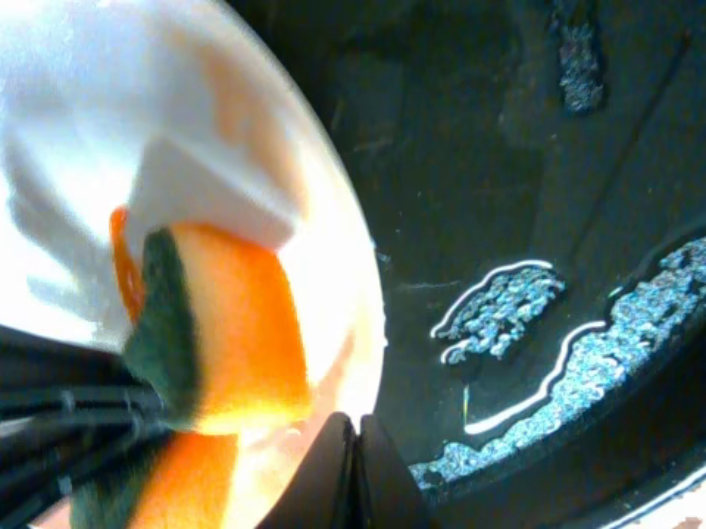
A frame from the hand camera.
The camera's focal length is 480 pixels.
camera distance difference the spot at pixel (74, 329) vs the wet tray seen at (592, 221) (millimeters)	36
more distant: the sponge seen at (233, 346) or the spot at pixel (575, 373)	spot at pixel (575, 373)
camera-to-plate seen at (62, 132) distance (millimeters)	122
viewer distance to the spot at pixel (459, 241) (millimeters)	120
